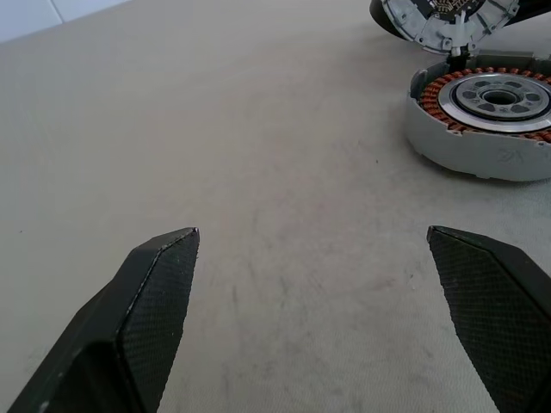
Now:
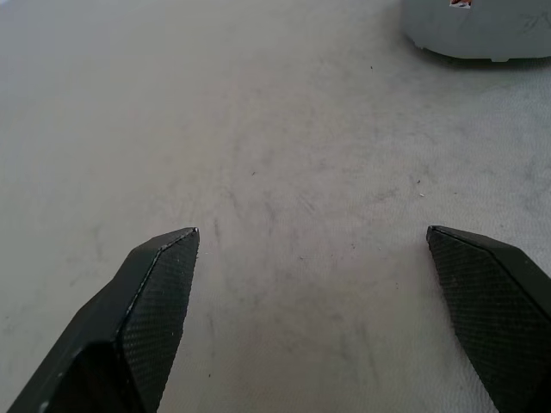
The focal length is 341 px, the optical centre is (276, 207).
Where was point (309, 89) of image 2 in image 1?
[321, 174]
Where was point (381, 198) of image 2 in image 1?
[380, 286]
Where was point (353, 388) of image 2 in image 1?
out of view
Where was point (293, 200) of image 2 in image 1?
[303, 277]
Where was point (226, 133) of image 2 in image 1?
[246, 204]
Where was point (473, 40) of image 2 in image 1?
[462, 158]
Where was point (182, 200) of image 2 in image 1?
[202, 262]
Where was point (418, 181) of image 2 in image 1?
[412, 275]
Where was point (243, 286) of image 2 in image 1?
[255, 353]
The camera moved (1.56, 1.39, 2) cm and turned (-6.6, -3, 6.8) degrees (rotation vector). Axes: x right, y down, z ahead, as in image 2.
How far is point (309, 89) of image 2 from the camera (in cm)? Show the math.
Match in image 1: (321, 174)
Lens distortion: small
With the camera's turn undone = (321, 174) rotated by (6.6, 3, -6.8) degrees = (334, 127)
Disparity in y = 127 - 89 = 38 px
Pixels from centre = 127 - 207 = -80 px
Depth = (focal length * move down - pixels from centre * move ahead) / disparity = (341 * 1.39 - (-80) * 2) / 38 = (473.99 - (-160)) / 38 = 633.99 / 38 = 16.7 cm
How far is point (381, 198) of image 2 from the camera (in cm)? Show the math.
Match in image 1: (380, 286)
Lens distortion: small
With the camera's turn undone = (380, 286) rotated by (6.6, 3, -6.8) degrees = (404, 233)
Disparity in y = 233 - 198 = 35 px
Pixels from centre = 233 - 207 = 26 px
Depth = (focal length * move down - pixels from centre * move ahead) / disparity = (341 * 1.39 - 26 * 2) / 35 = (473.99 - 52) / 35 = 421.99 / 35 = 12.1 cm
